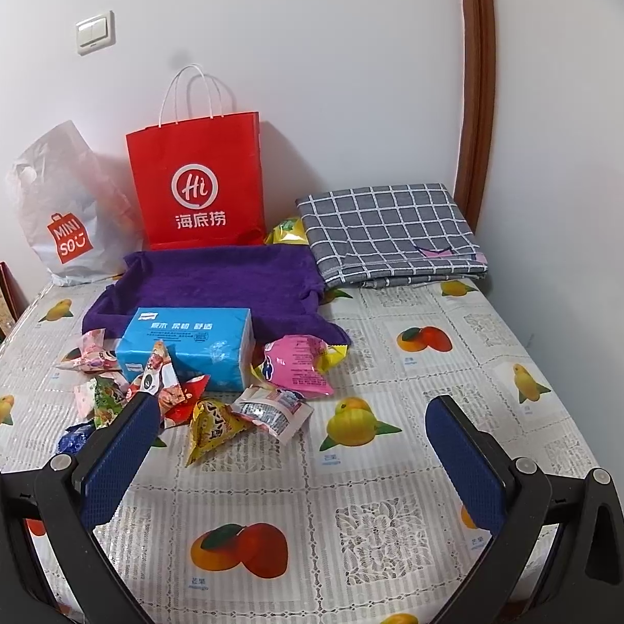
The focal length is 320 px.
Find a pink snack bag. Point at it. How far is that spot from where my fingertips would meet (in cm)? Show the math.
Where the fingertips would meet: at (295, 392), depth ≈ 12.9 cm
Pink snack bag: at (287, 367), depth ≈ 31.0 cm
Ahead = object depth − fingertip depth = 31.0 − 12.9 = 18.1 cm
Right of the fingertips ≈ -0.7 cm
Down from the fingertips ≈ 2.5 cm
Total distance = √(ahead² + right² + down²) = √(18.1² + (-0.7)² + 2.5²) = 18.3 cm
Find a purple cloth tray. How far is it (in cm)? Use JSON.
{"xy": [275, 281], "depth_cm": 52.1}
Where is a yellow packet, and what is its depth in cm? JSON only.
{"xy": [213, 425], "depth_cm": 26.6}
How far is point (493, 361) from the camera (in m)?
0.358
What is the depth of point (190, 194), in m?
0.507
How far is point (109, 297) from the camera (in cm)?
44.4
